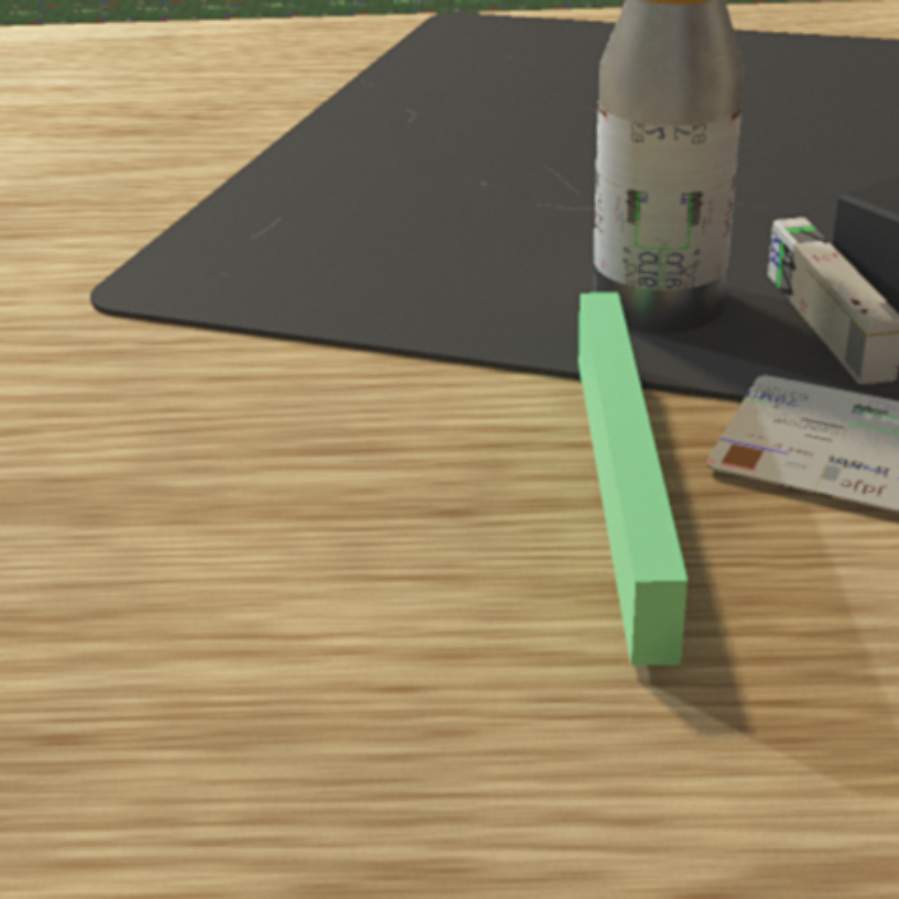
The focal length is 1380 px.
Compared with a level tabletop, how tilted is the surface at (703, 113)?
90°
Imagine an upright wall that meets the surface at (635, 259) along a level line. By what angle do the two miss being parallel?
0°
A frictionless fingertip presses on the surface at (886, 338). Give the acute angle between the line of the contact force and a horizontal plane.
0°
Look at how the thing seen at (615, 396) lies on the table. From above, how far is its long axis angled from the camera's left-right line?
90°
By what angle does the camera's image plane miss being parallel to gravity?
32°
